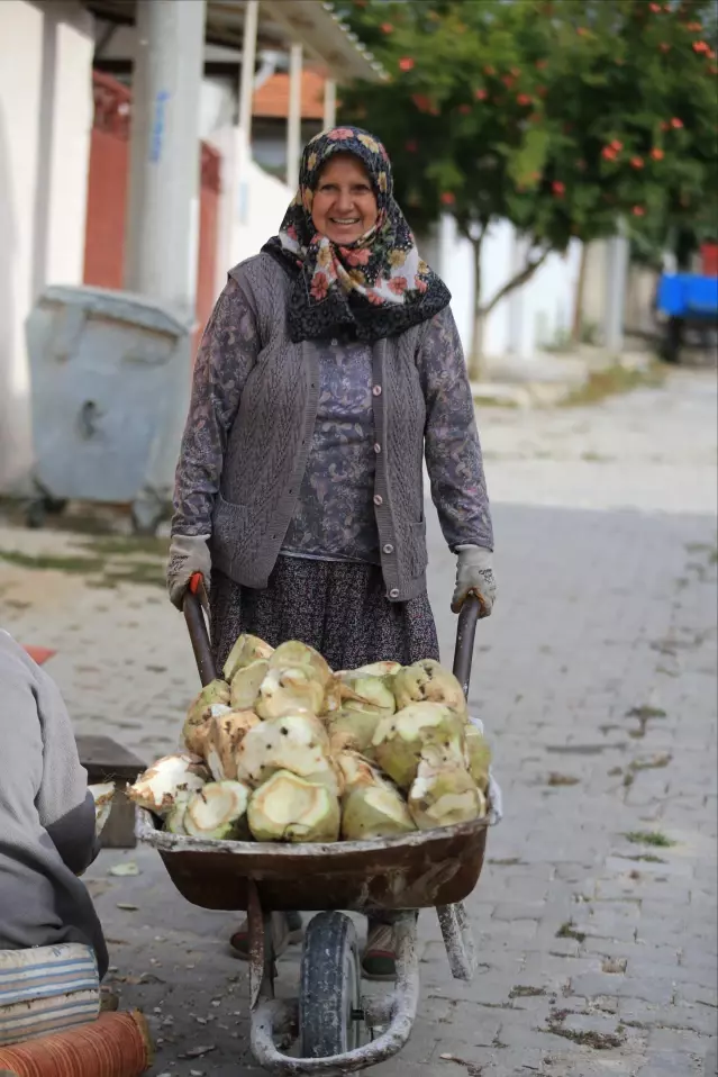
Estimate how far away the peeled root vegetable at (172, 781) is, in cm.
628.8
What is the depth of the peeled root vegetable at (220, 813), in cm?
607.6
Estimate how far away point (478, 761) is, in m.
6.442
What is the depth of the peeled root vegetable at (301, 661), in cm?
662.7
